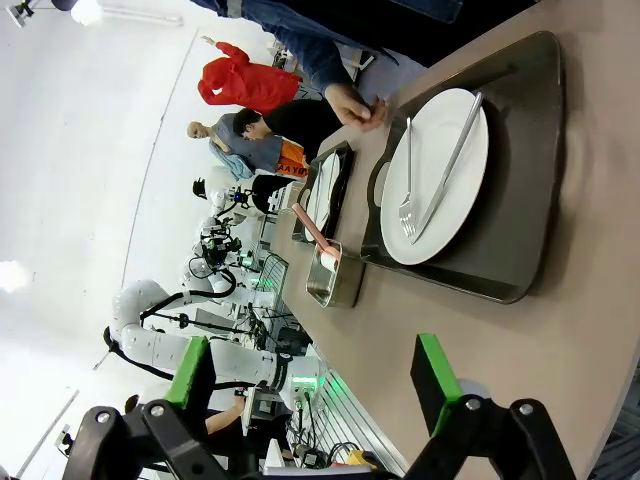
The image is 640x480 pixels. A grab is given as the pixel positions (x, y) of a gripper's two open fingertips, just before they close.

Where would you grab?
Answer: [[465, 178], [487, 203]]

